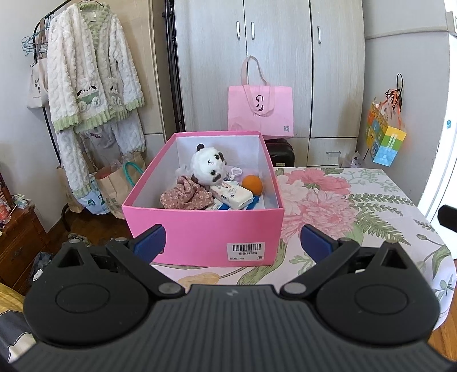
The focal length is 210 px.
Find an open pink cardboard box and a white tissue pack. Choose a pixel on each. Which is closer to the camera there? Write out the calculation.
Open pink cardboard box: at (200, 232), depth ≈ 25.6 cm
White tissue pack: at (232, 195), depth ≈ 38.2 cm
Comparison: 25.6 < 38.2
Closer to the camera: open pink cardboard box
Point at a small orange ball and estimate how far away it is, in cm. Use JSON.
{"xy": [252, 184], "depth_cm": 41.8}
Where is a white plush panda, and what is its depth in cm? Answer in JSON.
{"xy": [206, 167], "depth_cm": 38.5}
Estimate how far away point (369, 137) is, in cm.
89.3
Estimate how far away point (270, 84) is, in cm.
102.3
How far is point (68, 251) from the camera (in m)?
0.07
